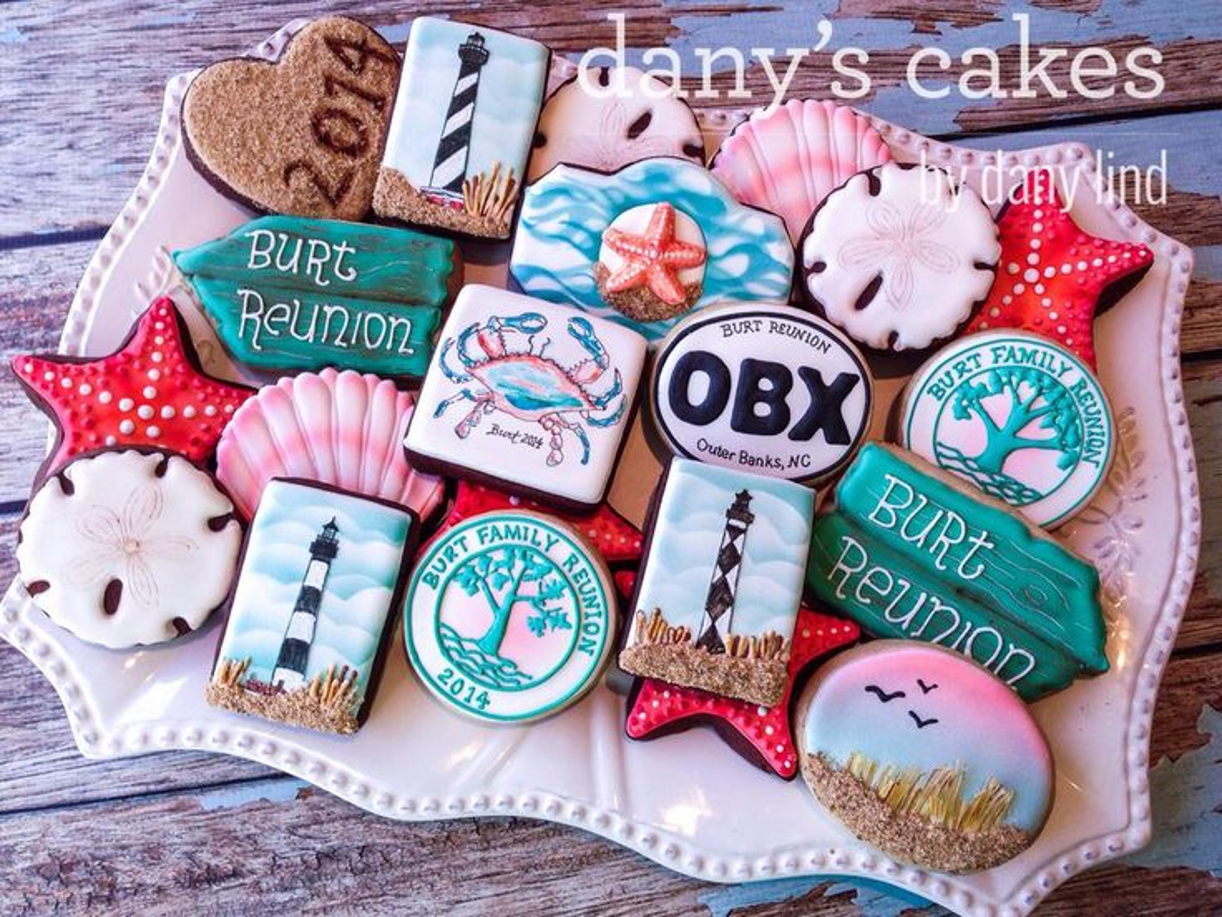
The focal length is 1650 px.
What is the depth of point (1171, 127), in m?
0.67
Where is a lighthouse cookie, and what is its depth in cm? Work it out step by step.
Pixel: (312, 607)
Edge pixels: (276, 720), (349, 494)
Span in pixels = √((349 − 276)² + (720 − 494)²) = 237 px
Physical span ≈ 8.2 cm
Depth = focal length × physical span / span in pixels = 1650 × 8.2 / 237 = 57.1 cm
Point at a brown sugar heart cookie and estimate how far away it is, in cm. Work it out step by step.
Pixel: (298, 122)
Edge pixels: (196, 168), (397, 73)
Span in pixels = √((397 − 196)² + (168 − 73)²) = 222 px
Physical span ≈ 8.2 cm
Depth = focal length × physical span / span in pixels = 1650 × 8.2 / 222 = 60.9 cm
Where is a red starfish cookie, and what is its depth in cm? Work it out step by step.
Pixel: (133, 394)
Edge pixels: (30, 397), (253, 389)
Span in pixels = √((253 − 30)² + (397 − 389)²) = 223 px
Physical span ≈ 8.0 cm
Depth = focal length × physical span / span in pixels = 1650 × 8.0 / 223 = 59.2 cm
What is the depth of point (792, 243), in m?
0.62
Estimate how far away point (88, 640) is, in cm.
57.6
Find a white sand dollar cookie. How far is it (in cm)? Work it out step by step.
Pixel: (128, 547)
Edge pixels: (17, 557), (241, 537)
Span in pixels = √((241 − 17)² + (557 − 537)²) = 225 px
Physical span ≈ 7.8 cm
Depth = focal length × physical span / span in pixels = 1650 × 7.8 / 225 = 57.2 cm
